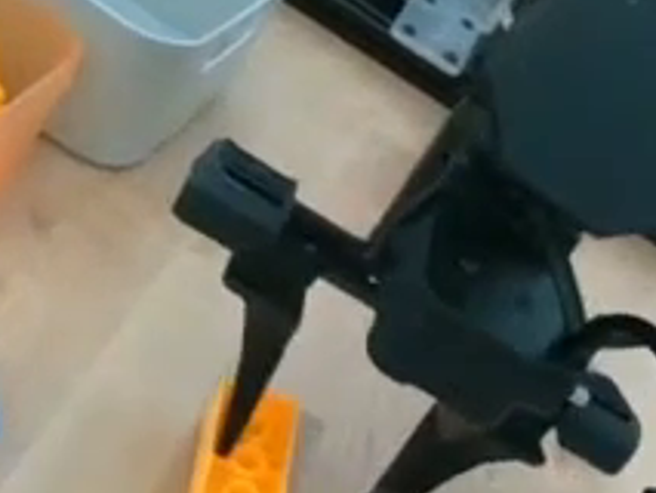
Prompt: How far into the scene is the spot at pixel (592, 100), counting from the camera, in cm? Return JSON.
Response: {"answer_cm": 23.2}

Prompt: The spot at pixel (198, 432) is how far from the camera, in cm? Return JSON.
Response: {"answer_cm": 39.3}

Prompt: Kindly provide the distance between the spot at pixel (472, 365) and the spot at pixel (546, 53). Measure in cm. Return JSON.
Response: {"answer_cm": 9.0}

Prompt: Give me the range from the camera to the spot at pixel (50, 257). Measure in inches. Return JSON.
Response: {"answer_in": 16.6}

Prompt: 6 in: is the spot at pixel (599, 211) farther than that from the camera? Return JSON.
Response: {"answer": true}

